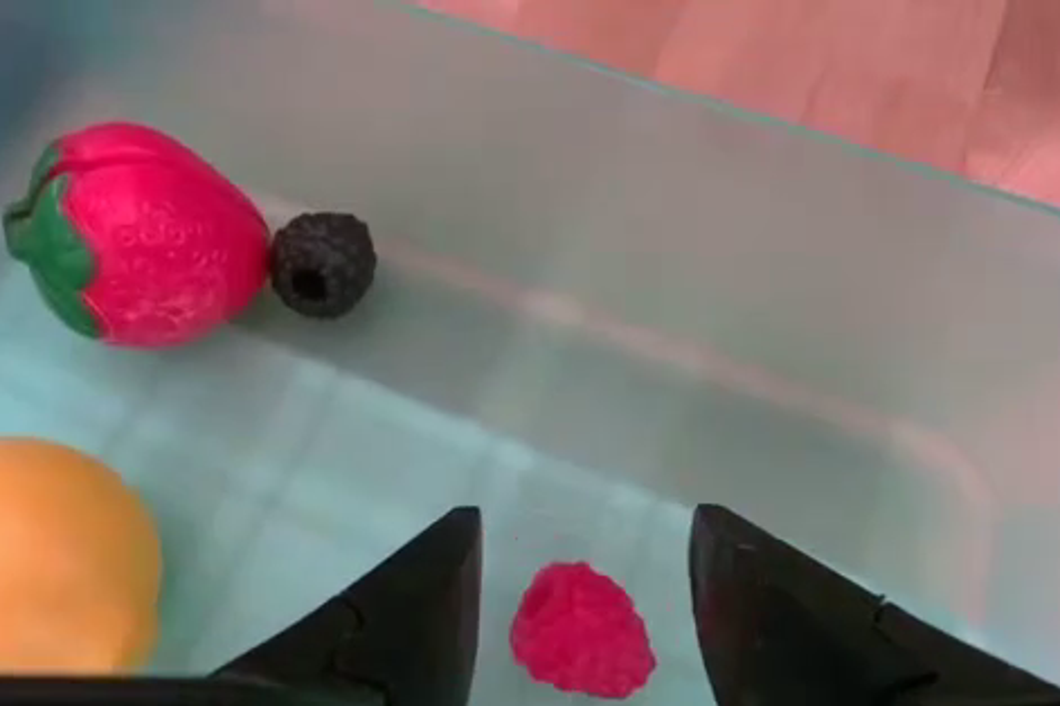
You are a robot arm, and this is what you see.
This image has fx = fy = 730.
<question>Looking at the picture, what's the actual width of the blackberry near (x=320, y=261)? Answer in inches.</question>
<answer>0.9</answer>
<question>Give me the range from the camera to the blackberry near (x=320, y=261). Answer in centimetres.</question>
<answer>15.8</answer>
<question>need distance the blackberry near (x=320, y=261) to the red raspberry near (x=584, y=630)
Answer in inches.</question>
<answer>3.7</answer>
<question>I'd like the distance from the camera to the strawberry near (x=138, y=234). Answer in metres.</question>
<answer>0.136</answer>
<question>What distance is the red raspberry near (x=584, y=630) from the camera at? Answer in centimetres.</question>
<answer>13.1</answer>
